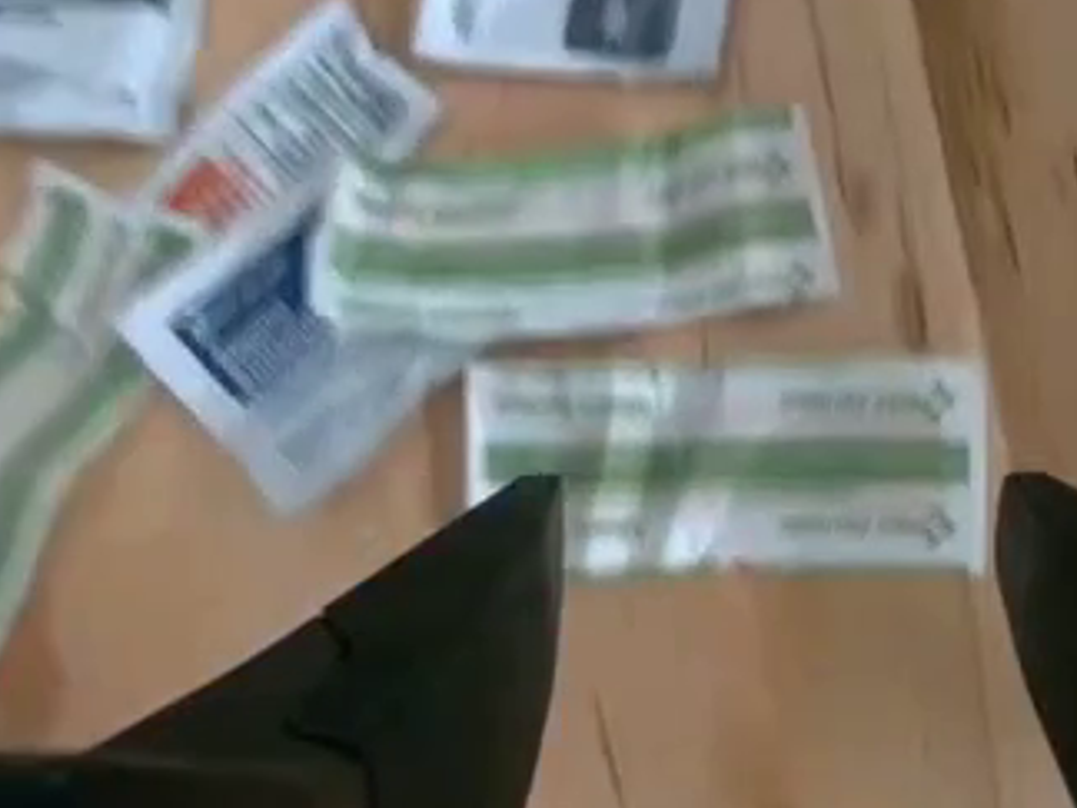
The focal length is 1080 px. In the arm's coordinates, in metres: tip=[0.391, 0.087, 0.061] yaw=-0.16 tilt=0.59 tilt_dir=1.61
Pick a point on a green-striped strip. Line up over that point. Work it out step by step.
Green-striped strip: at (726, 463)
Where the gripper would land: (816, 531)
Offset right in the image ≈ -0.014 m
Offset up in the image ≈ 0.011 m
Image right, in the arm's axes = (cos(yaw), sin(yaw)) = (cos(-0.16), sin(-0.16)) = (0.987, -0.159)
Image up, in the arm's axes = (-sin(yaw), cos(yaw)) = (0.159, 0.987)
Move = offset right × image right + offset up × image up = -0.014 × (0.987, -0.159) + 0.011 × (0.159, 0.987) = (-0.012, 0.013) m
Goal = tip + move = (0.391, 0.087) + (-0.012, 0.013) = (0.379, 0.100) m
Distance to move = √((-0.012)² + 0.013²) = 0.018 m
Lined up to begin with (within 0.02 m)? 0.018 < 0.02, so yes
